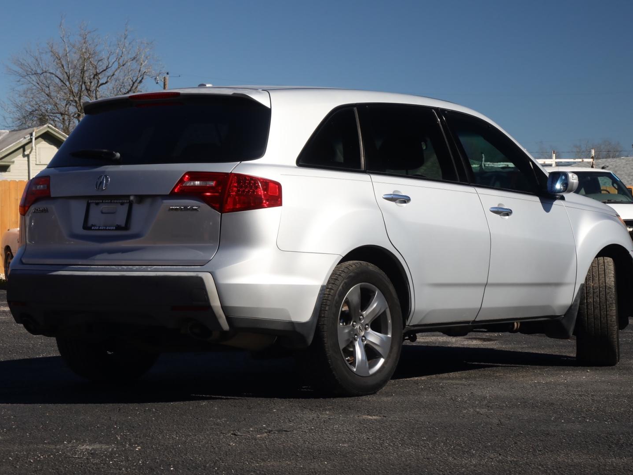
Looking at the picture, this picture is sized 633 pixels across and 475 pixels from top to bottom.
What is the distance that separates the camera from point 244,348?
18.1ft

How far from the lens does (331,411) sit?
5331mm

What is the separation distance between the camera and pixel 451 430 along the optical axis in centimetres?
479

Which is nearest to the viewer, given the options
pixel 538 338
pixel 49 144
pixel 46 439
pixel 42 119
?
pixel 46 439

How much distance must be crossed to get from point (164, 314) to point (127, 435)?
749 mm

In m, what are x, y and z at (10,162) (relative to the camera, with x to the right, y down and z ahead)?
(-15.20, -3.74, 50.21)

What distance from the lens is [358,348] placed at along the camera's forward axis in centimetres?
574

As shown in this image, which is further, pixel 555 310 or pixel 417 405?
pixel 555 310

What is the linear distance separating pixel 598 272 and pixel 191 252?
3515 millimetres

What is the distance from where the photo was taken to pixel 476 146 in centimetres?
688

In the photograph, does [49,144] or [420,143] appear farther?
[49,144]

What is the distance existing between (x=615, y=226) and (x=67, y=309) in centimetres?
425

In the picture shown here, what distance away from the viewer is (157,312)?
5248 millimetres

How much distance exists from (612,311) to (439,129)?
2011 millimetres

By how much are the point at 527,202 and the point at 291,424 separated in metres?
2.85

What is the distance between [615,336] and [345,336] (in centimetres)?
261

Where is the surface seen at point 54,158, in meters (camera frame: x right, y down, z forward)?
(-1.60, -0.48, 6.15)

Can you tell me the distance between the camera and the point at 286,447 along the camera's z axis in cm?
441

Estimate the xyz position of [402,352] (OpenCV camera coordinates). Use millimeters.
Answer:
(729, 967, 8490)

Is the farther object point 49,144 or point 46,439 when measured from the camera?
point 49,144

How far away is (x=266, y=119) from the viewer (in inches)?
218

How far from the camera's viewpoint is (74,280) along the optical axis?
546 centimetres

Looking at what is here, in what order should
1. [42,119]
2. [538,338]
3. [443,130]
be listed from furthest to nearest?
1. [42,119]
2. [538,338]
3. [443,130]
